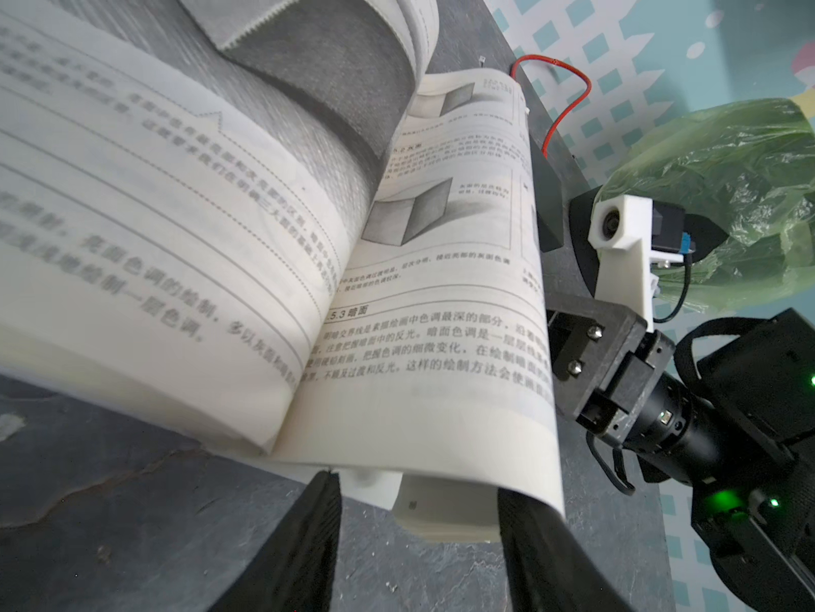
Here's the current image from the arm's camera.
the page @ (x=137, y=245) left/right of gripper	left
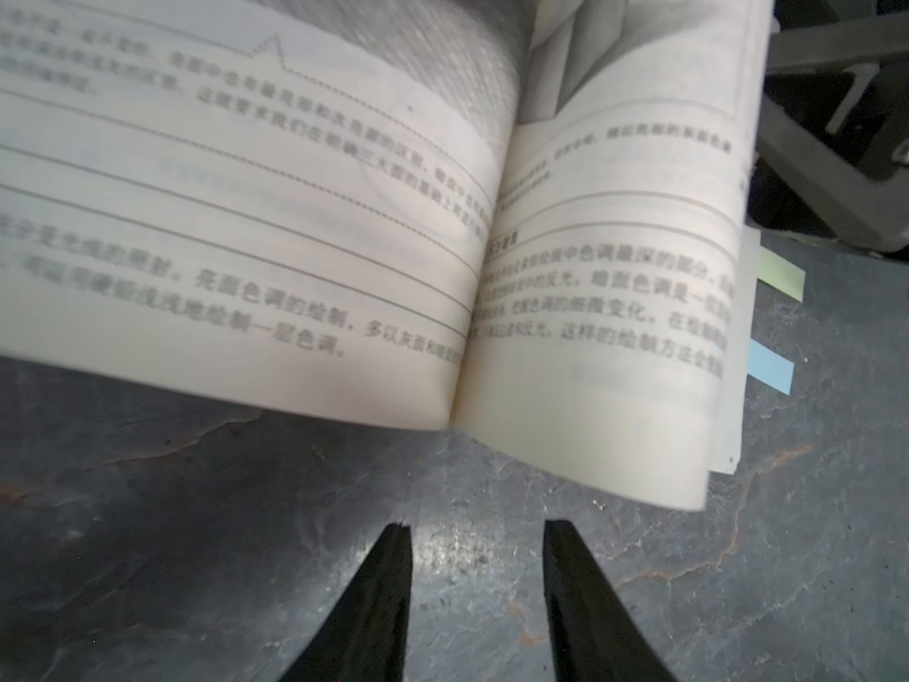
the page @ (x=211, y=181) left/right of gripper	left
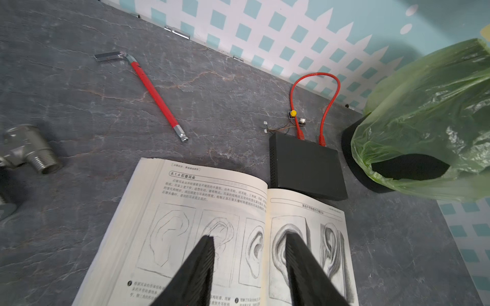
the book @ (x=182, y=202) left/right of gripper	left
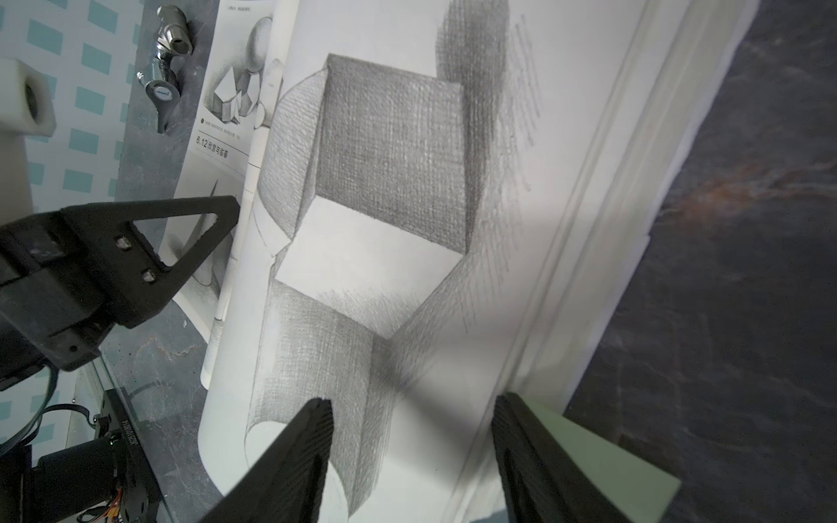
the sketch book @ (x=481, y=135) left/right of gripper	right
